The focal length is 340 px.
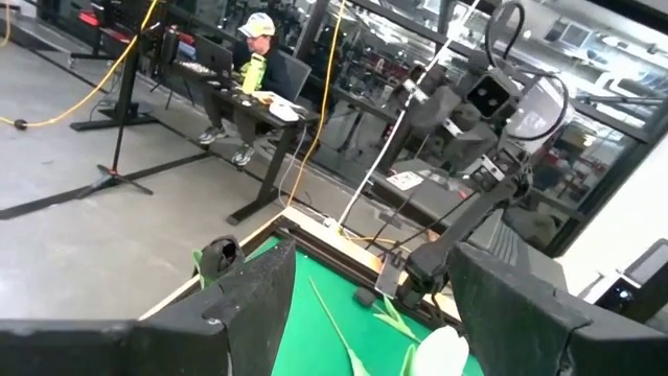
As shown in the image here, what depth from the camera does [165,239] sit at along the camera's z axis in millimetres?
1876

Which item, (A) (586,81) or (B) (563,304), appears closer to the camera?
(B) (563,304)

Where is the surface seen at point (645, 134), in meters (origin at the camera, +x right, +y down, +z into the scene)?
(2.666, -0.461, 2.838)

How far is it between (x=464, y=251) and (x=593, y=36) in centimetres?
390.1

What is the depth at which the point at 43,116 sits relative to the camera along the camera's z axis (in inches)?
95.08

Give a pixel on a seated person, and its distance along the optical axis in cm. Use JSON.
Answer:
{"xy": [252, 47], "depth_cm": 244.8}

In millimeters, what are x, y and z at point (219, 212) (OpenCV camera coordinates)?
(-783, 168, 2306)

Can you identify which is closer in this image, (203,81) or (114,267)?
(114,267)

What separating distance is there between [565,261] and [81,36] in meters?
5.674

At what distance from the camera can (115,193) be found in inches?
80.17

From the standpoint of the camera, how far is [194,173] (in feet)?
8.590

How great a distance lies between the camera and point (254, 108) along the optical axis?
80.56 inches

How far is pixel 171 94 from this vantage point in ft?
12.258

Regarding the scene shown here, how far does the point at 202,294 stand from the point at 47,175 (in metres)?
2.463

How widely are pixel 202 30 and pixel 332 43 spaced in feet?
4.535

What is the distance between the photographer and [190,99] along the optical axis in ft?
12.196

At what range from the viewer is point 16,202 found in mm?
1683

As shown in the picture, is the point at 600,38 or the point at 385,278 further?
the point at 600,38
